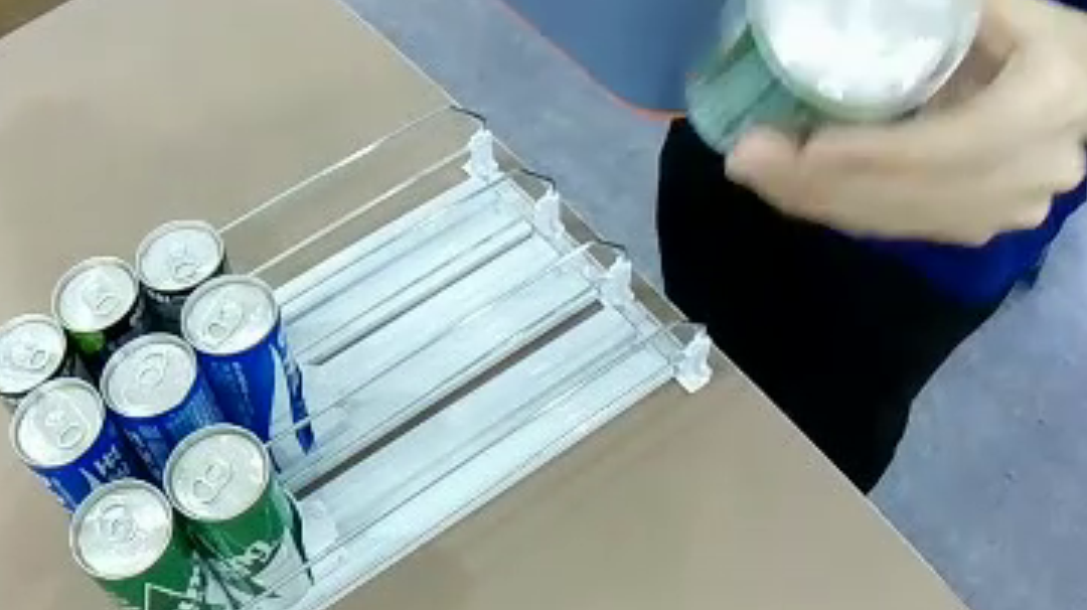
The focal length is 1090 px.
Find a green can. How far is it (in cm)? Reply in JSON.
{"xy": [224, 490], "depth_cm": 50.5}
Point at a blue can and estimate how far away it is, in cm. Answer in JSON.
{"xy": [64, 436], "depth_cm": 52.3}
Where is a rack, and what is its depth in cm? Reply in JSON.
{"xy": [466, 333], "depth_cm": 70.1}
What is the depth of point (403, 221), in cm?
75.0
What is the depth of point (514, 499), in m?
0.645
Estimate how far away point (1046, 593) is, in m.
1.518
